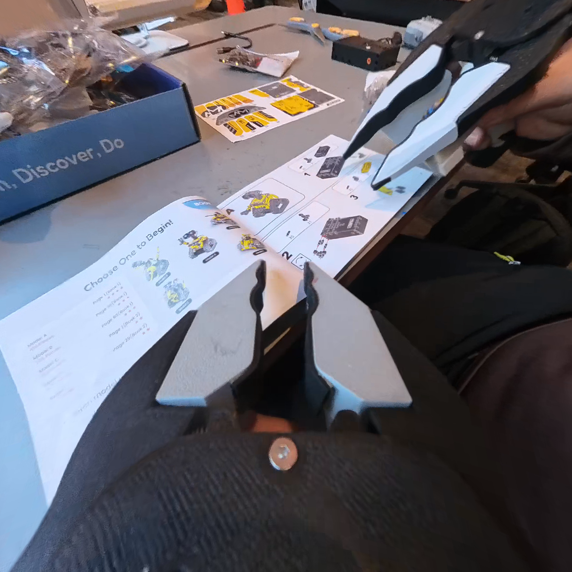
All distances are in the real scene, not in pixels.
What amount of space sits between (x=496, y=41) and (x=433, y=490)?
0.258 meters

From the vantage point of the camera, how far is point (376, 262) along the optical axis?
1.061 feet

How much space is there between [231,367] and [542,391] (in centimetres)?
21.1

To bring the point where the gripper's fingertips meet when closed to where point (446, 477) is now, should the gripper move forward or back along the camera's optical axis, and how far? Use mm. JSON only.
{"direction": "back", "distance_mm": 104}

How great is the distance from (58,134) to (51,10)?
267mm

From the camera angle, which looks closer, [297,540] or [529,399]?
[297,540]

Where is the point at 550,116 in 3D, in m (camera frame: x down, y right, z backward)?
(-0.143, 0.223, -0.202)

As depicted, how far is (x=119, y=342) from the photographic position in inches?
6.11

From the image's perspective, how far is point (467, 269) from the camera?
0.958ft

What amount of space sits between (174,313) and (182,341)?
79 mm

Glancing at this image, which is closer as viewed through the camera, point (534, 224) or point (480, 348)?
point (480, 348)

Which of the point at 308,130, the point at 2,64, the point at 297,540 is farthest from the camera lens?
the point at 308,130

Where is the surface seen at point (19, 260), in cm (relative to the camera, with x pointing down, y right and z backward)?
(-2.1, -21.9, -19.7)

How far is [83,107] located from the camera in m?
0.241

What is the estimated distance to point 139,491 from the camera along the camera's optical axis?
45 mm

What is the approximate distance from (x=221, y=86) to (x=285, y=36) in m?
0.298

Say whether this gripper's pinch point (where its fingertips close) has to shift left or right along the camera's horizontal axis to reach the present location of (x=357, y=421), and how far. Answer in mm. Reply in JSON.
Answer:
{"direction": "right", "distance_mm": 18}

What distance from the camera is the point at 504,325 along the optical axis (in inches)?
9.36

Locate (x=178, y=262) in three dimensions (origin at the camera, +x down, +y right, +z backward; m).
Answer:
(-0.016, -0.074, -0.164)

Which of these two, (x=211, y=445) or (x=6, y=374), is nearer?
(x=211, y=445)

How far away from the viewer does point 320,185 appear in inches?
9.60

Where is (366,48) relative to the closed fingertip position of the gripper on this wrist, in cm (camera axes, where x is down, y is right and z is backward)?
(-38.8, 13.7, -25.5)

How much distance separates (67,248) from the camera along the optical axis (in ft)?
0.668

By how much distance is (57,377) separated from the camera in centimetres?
14.6

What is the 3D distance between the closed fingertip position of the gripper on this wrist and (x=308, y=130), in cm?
24.4

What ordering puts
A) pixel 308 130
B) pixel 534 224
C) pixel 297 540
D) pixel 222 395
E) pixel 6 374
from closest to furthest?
pixel 297 540
pixel 222 395
pixel 6 374
pixel 308 130
pixel 534 224

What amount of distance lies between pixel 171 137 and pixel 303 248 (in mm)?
213
